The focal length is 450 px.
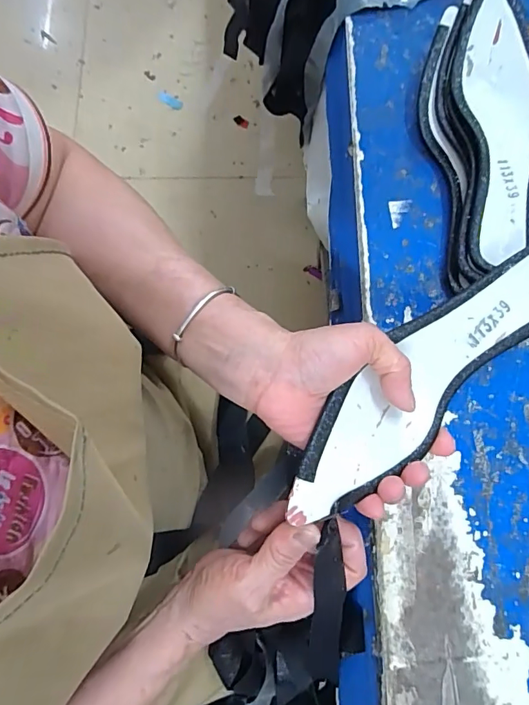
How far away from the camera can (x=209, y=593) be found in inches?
10.43

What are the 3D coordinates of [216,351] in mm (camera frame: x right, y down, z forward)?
(-25, 1, 282)

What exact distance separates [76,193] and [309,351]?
18.8 cm

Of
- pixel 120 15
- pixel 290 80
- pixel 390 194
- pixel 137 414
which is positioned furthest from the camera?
pixel 120 15

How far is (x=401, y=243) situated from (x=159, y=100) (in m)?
1.128

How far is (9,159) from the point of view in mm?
271

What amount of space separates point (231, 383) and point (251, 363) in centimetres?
1.9

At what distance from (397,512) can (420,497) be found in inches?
0.82

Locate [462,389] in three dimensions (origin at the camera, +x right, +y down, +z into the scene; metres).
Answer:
(0.159, 0.031, 0.338)

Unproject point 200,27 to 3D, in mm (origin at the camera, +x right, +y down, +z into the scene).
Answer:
(-154, -878, 1315)

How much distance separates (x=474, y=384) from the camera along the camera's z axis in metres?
0.339

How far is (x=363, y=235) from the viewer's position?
15.08 inches

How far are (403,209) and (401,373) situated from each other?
0.187 metres

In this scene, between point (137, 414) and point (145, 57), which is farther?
point (145, 57)

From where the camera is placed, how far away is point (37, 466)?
0.743 feet

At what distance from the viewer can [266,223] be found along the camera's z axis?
1191 mm

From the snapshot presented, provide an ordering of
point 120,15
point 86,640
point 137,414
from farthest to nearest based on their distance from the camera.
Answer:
point 120,15 > point 137,414 > point 86,640

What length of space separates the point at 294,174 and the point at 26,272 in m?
1.065

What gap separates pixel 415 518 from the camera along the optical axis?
317 mm

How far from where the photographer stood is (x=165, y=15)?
1333 millimetres

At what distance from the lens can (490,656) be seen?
285 mm

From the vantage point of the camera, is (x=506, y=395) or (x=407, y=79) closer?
(x=506, y=395)
